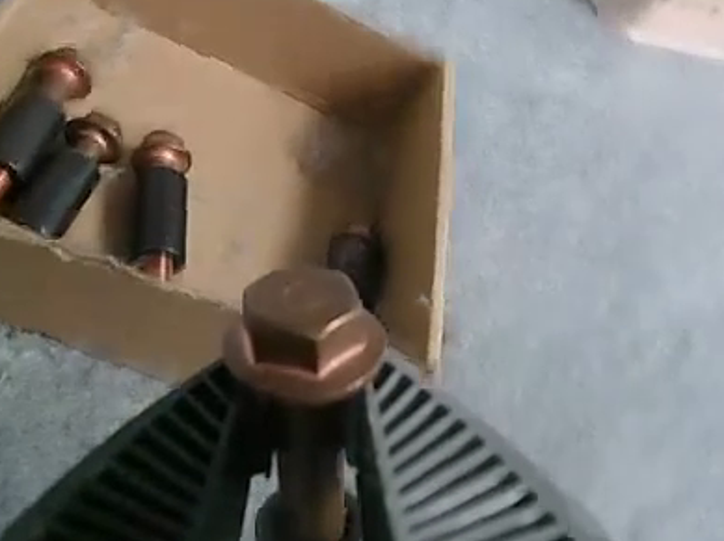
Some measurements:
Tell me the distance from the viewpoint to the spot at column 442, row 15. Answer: 46.8 cm.
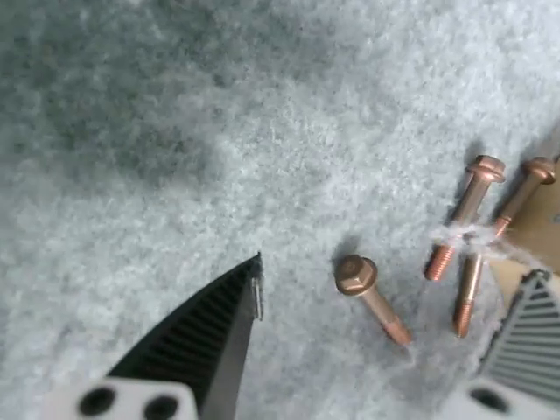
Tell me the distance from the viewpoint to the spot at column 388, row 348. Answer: 21.2 cm.
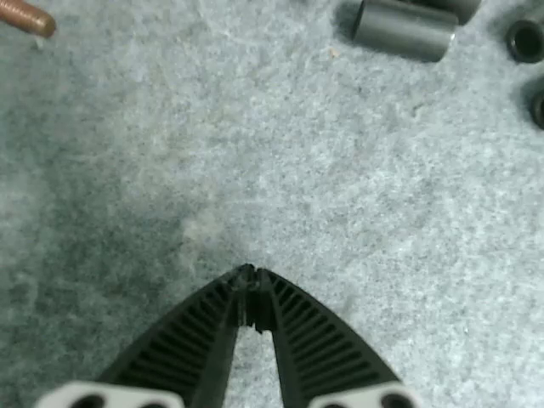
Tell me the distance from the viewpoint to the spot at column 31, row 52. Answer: 14.7 cm.
